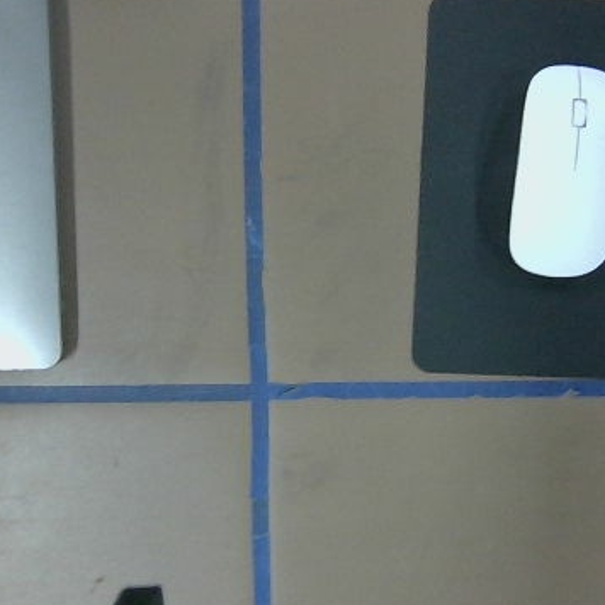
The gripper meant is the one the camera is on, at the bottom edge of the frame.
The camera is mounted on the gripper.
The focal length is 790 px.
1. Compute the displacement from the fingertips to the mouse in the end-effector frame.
10.9cm right, 12.7cm up and 27.2cm forward.
